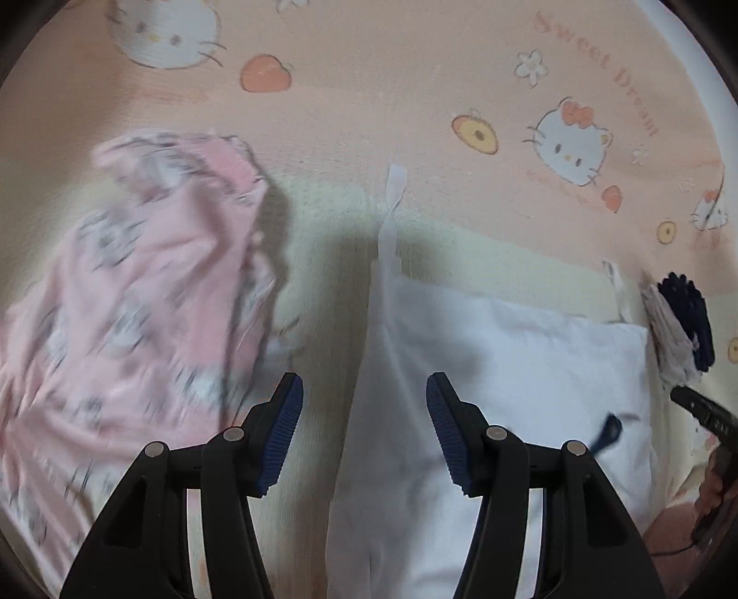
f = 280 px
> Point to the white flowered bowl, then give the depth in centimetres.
no white flowered bowl in view
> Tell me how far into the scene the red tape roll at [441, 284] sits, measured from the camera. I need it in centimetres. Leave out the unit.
not in this picture
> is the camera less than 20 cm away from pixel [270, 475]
yes
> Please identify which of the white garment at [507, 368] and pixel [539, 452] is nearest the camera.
pixel [539, 452]
